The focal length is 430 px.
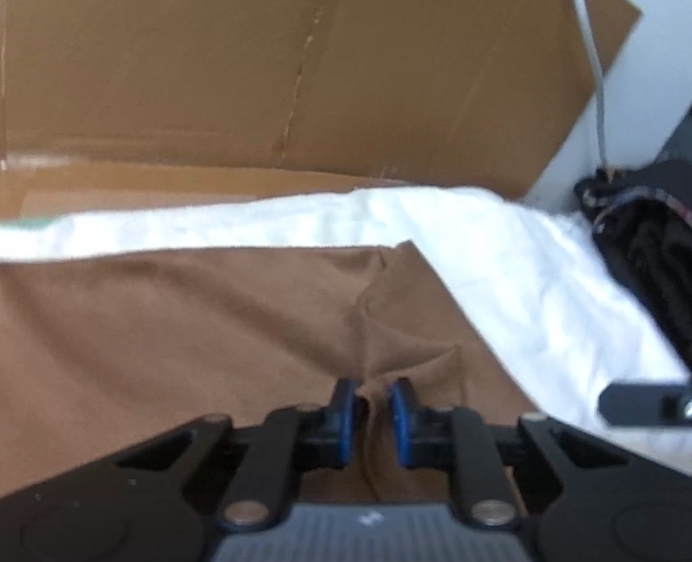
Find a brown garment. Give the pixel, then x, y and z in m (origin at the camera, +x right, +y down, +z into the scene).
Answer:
(147, 343), at (-0.077, 0.024, 0.149)

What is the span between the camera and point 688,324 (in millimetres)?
229

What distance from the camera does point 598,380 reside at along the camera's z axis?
0.716 ft

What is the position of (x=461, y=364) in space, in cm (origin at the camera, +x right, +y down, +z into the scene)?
(5.0, 3.6, 17.5)

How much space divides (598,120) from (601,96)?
3.4 centimetres

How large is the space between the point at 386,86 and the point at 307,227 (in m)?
0.118

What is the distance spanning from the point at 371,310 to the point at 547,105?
0.782ft

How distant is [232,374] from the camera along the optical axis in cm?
15.3

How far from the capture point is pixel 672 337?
0.813ft

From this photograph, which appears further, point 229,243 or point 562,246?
point 562,246

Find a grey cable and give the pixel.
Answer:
(580, 1)

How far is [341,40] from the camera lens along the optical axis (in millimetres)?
232

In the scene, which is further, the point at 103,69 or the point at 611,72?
the point at 611,72

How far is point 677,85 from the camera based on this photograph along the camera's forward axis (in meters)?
0.308

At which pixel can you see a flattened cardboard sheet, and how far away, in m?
(261, 30), 0.220 m

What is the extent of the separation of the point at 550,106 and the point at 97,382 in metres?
0.349

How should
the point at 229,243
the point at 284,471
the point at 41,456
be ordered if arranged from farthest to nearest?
1. the point at 229,243
2. the point at 41,456
3. the point at 284,471

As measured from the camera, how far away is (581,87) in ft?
0.910

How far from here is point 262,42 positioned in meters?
0.226

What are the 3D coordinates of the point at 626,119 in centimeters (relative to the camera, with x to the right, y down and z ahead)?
(26.9, -16.0, 32.2)

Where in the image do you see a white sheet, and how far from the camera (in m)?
(518, 258), 0.258 m
